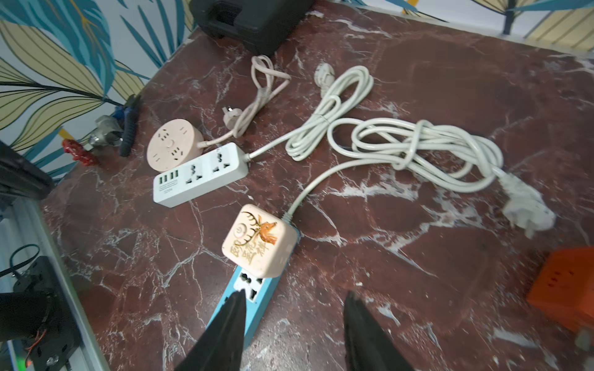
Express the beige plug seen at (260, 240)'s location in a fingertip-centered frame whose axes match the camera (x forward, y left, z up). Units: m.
(0.115, 0.032, -0.003)
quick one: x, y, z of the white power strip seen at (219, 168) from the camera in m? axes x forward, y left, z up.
(0.330, 0.114, 0.022)
